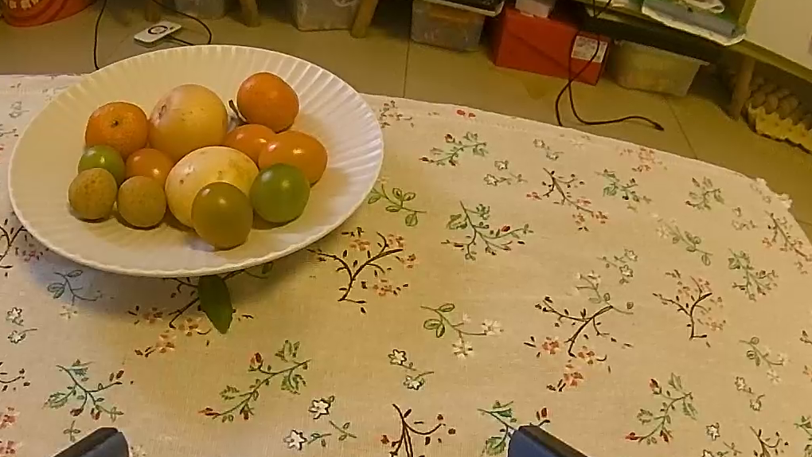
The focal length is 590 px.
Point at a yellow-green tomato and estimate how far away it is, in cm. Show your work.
Location: (224, 212)
Endpoints: (217, 181), (227, 248)
Apparent size = sqrt((227 - 217)^2 + (248 - 181)^2) = 68 px
Physical size: about 3.1 cm
Depth = focal length * physical size / apparent size = 590 * 3.1 / 68 = 26.9 cm
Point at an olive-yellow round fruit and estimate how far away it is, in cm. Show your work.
Location: (210, 165)
Endpoints: (168, 202), (247, 156)
Apparent size = sqrt((247 - 168)^2 + (202 - 156)^2) = 91 px
Physical size: about 4.6 cm
Depth = focal length * physical size / apparent size = 590 * 4.6 / 91 = 29.8 cm
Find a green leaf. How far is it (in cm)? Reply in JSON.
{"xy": [214, 294], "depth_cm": 29.5}
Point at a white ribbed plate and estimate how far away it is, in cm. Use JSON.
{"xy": [338, 119], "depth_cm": 34.1}
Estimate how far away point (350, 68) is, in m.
1.038
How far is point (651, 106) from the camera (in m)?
1.038
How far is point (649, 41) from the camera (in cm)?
95.4
